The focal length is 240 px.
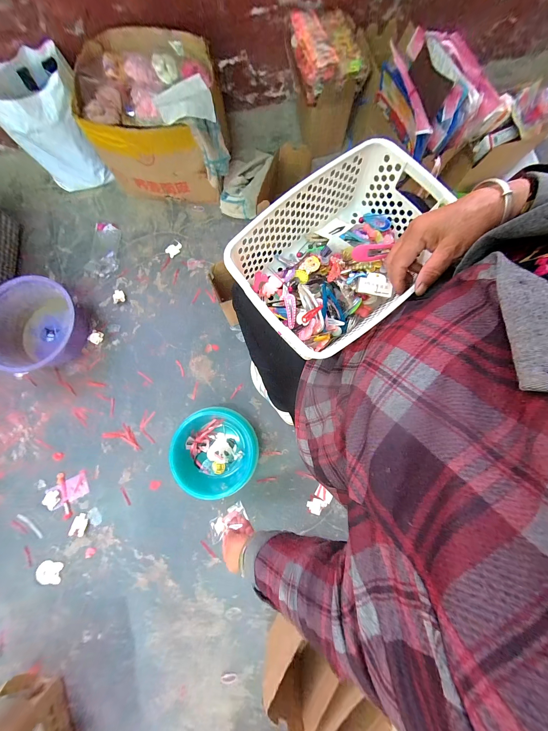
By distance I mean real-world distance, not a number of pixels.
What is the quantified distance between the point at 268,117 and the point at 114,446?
133.2cm

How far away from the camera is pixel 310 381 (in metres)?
0.360

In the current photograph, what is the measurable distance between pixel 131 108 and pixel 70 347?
755 mm

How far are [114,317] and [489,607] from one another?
3.324 feet

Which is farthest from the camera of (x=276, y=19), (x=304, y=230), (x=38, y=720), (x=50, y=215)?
(x=50, y=215)

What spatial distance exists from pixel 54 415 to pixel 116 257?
1.912 ft

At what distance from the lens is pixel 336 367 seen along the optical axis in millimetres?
339

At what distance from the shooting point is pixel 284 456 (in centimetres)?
74.3

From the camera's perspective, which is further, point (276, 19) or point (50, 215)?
point (50, 215)

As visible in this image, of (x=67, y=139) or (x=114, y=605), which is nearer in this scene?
(x=114, y=605)

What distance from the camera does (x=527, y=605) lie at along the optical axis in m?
0.095

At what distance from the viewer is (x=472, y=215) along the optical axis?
25.1 cm

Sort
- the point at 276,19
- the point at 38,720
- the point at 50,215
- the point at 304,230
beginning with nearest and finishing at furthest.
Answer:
the point at 304,230 → the point at 38,720 → the point at 276,19 → the point at 50,215

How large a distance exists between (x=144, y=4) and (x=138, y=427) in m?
1.327

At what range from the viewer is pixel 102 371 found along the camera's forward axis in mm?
791

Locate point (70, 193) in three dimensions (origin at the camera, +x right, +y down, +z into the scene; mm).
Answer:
(-801, -676, 947)

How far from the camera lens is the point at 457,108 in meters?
0.581

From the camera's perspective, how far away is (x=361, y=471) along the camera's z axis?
204mm

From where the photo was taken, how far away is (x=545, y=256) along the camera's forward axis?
0.181 meters

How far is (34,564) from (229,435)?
2.173 ft

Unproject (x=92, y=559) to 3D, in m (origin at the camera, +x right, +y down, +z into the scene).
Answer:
(-0.523, 0.558, 0.695)

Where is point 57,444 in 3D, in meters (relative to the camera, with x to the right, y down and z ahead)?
(-0.674, 0.246, 0.750)

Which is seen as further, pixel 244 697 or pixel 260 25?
pixel 260 25
